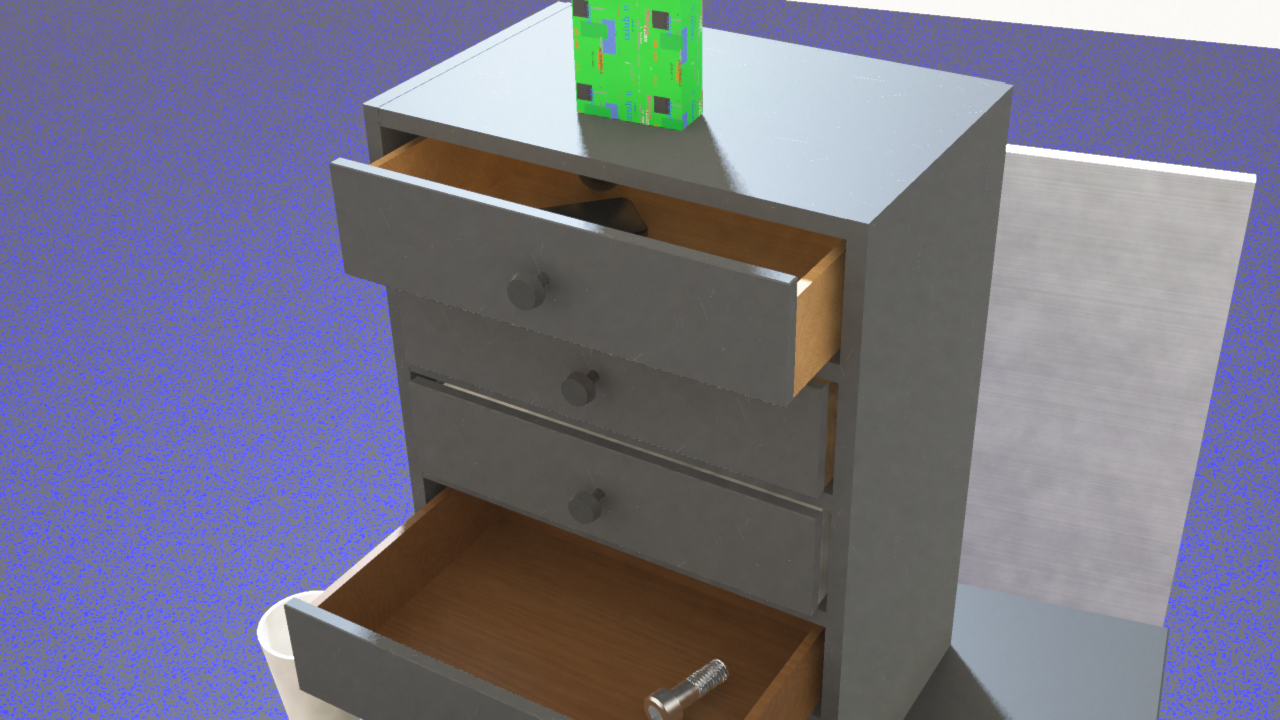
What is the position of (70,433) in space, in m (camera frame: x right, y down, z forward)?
(-1.304, 0.168, 3.491)

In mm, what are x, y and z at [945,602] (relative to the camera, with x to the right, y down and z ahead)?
(287, 228, 1433)

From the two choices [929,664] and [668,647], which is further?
[929,664]

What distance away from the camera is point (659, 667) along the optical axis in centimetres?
128.9

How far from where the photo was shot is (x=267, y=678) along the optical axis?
279.5cm

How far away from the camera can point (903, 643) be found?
1341mm

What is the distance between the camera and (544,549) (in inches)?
56.17

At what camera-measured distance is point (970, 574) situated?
1998mm

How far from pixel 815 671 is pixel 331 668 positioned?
15.41 inches

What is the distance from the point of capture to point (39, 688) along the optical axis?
2.787m

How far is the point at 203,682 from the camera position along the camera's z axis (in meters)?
2.790

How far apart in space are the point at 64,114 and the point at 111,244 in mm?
1056

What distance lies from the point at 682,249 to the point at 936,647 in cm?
61.6

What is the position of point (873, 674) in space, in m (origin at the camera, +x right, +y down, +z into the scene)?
(0.197, 0.265, 1.284)

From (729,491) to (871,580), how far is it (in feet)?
0.481

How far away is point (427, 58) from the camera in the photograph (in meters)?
5.477

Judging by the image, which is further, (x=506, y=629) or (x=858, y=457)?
(x=506, y=629)

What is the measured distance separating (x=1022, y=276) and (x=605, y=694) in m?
0.775

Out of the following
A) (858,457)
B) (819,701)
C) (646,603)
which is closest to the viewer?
(858,457)

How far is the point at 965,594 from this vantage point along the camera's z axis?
1.556 meters

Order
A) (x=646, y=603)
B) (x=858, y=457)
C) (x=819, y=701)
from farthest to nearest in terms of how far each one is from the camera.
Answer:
1. (x=646, y=603)
2. (x=819, y=701)
3. (x=858, y=457)

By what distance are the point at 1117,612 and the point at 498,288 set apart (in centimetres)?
116.4
